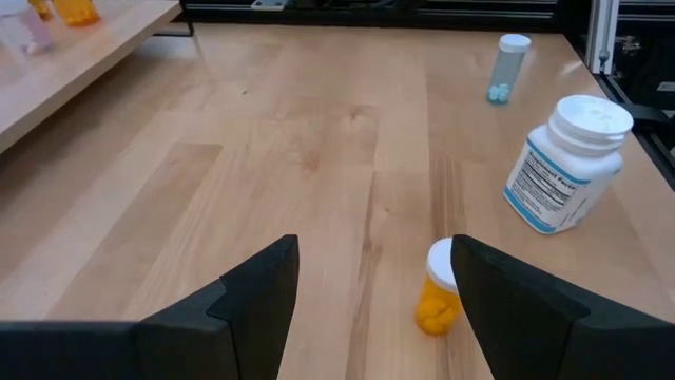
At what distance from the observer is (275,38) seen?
47.5cm

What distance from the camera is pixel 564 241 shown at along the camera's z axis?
0.233m

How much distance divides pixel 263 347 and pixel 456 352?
0.475ft

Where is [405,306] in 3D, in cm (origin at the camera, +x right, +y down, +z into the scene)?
(3.9, 6.7, 20.4)

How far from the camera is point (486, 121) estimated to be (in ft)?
1.079

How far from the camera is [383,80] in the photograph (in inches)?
15.23

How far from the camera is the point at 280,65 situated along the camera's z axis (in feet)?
1.372

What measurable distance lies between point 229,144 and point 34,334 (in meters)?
0.295

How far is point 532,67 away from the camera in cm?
39.9

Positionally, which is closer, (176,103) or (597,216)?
(597,216)

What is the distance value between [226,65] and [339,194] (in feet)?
0.861

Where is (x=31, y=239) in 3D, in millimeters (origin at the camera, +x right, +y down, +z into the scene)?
(-226, 33, 247)

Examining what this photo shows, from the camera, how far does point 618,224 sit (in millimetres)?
241

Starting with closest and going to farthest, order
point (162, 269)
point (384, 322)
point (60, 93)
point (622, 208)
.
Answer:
point (384, 322), point (162, 269), point (622, 208), point (60, 93)

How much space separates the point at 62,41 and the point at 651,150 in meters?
0.602

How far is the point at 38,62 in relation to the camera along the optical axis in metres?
0.345

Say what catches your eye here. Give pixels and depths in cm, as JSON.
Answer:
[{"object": "white bottle", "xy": [565, 164], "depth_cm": 20.0}, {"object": "small orange bottle", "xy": [437, 293], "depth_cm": 16.3}]

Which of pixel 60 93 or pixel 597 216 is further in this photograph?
pixel 60 93
